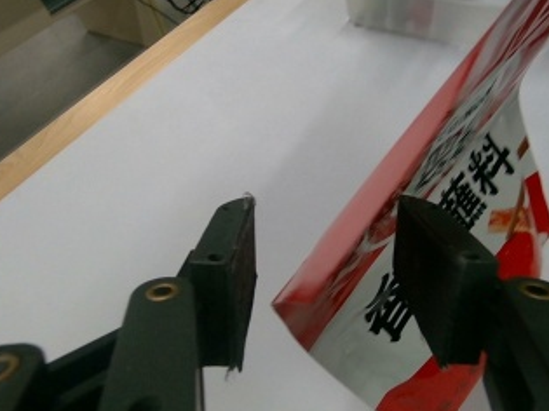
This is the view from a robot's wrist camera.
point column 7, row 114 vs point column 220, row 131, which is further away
Point column 7, row 114
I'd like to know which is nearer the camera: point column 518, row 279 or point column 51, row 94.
Point column 518, row 279
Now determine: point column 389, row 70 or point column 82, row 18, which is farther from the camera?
Point column 82, row 18
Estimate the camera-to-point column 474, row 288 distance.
69 millimetres
